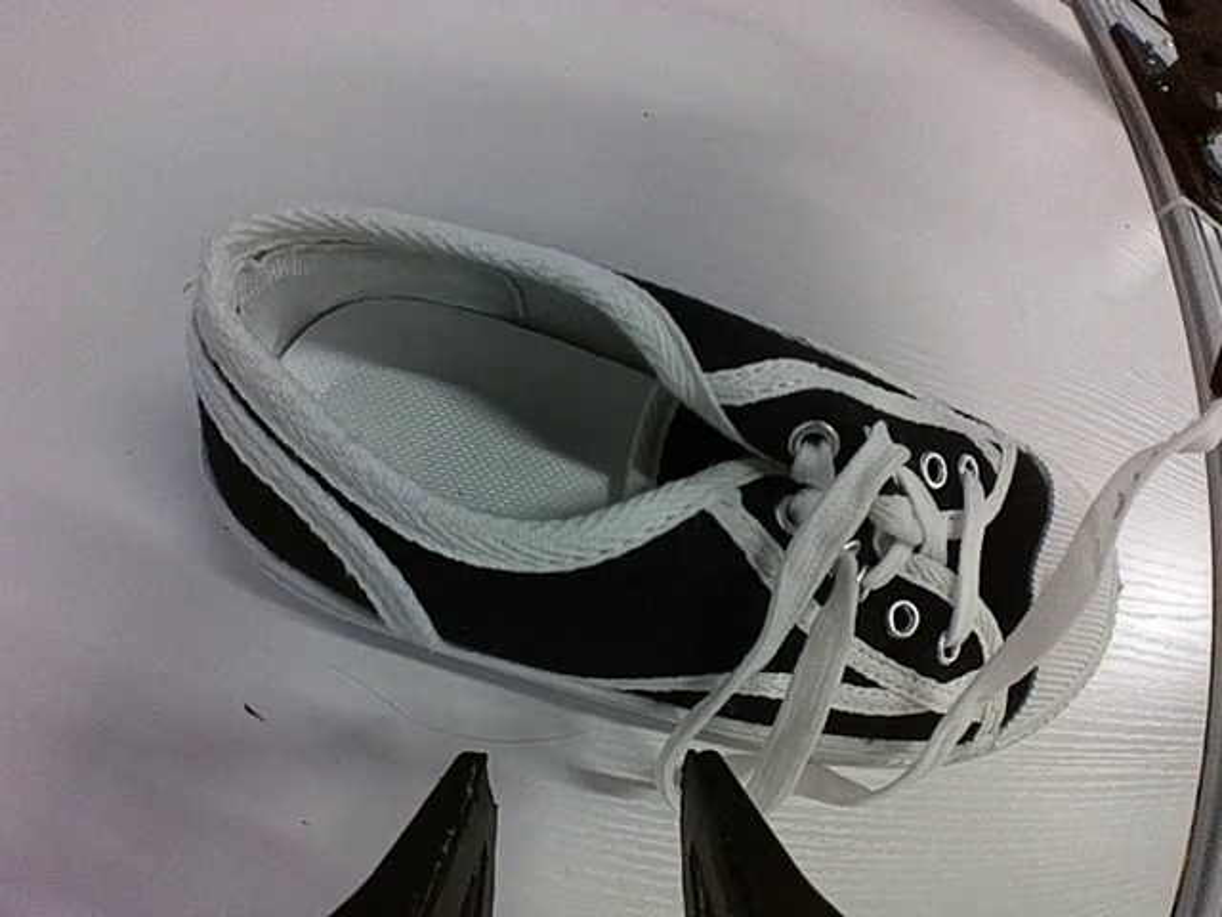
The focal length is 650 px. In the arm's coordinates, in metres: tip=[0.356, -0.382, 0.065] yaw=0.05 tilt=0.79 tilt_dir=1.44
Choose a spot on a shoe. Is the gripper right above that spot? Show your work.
Shoe: at (527, 463)
Going straight down, the gripper lands at: (549, 742)
Error right in the picture: about -0.009 m
Error up in the picture: about 0.058 m
Picture right, in the arm's axes = (cos(yaw), sin(yaw)) = (cos(0.05), sin(0.05)) = (0.999, 0.050)
Picture up, in the arm's axes = (-sin(yaw), cos(yaw)) = (-0.050, 0.999)
Move = error right * picture right + error up * picture up = -0.009 * (0.999, 0.050) + 0.058 * (-0.050, 0.999) = (-0.012, 0.057) m
Goal = tip + move = (0.356, -0.382) + (-0.012, 0.057) = (0.344, -0.325) m
Length of the move = sqrt((-0.012)^2 + 0.057^2) = 0.058 m
Lined up (within 0.02 m)? 0.058 >= 0.02, so no
